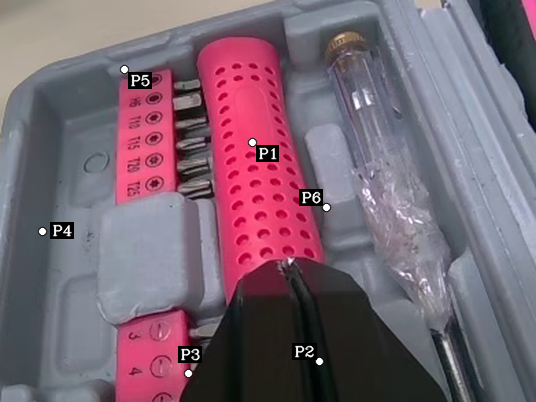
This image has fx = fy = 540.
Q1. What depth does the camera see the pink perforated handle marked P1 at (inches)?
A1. 5.3

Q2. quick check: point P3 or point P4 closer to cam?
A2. point P3

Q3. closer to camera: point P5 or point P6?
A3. point P6

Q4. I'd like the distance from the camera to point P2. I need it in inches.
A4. 2.6

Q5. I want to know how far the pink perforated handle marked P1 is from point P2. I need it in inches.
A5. 3.0

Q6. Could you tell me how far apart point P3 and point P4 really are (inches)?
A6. 2.5

